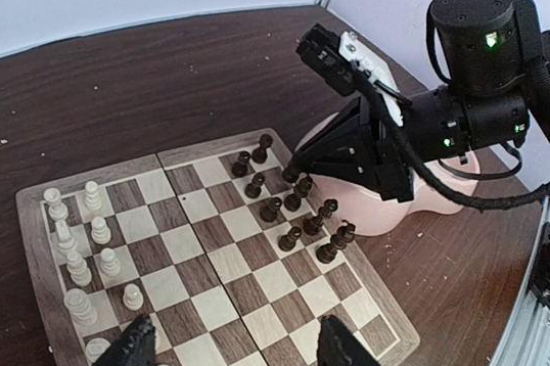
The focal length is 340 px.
Estimate the straight-line distance from the gripper tips to the board seen at <235, 305>. Measure in centimetres. Leave out the unit.
17.6
